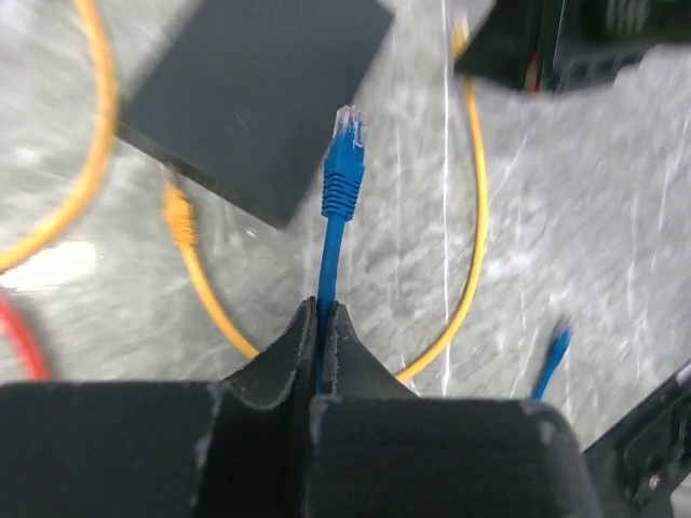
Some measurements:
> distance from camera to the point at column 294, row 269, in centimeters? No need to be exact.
I'd say 25 centimeters.
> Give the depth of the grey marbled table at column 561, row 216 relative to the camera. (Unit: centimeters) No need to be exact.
The camera is 36 centimeters from the grey marbled table at column 561, row 216.
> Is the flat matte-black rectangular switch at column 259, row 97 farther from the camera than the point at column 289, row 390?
Yep
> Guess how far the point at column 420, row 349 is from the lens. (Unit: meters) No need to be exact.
The depth is 0.29 meters.
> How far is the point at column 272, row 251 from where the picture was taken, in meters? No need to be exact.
Somewhere near 0.25 meters.
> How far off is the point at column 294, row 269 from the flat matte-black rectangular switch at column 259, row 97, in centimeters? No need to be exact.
10 centimeters
